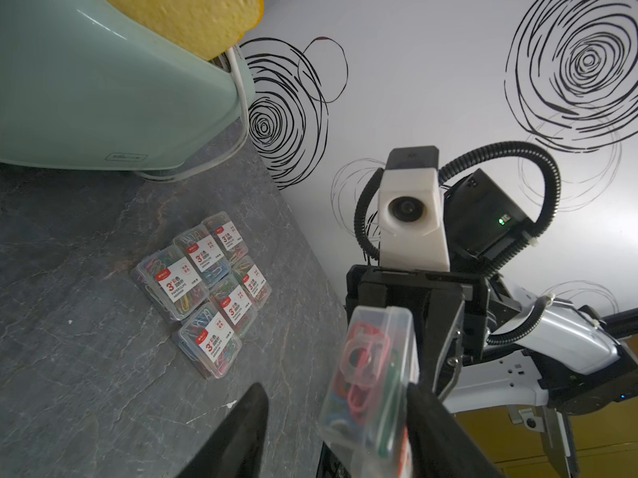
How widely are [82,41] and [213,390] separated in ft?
1.024

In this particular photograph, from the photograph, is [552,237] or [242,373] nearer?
[242,373]

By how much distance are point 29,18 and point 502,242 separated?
34.2 cm

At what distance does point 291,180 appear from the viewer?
0.711m

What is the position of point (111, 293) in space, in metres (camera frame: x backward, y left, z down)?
(-0.267, 0.196, 0.049)

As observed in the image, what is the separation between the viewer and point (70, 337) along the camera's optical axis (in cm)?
23.0

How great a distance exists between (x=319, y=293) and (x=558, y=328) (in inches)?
17.20

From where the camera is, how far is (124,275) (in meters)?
0.284

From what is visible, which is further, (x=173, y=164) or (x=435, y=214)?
(x=173, y=164)

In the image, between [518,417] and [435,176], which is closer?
[435,176]

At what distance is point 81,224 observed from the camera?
27.0 cm

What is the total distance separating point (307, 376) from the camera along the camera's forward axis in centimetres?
47.1

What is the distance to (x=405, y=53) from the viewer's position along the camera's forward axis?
22.38 inches

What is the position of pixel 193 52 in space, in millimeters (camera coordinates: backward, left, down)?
(-247, 111, -155)

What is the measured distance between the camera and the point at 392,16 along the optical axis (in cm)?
55.5

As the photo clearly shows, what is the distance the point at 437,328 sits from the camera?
15.0 cm

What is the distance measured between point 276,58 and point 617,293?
38.61 inches

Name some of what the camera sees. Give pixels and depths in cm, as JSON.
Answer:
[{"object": "case", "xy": [371, 373], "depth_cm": 9.0}, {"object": "toaster", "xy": [80, 83], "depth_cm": 19.6}]
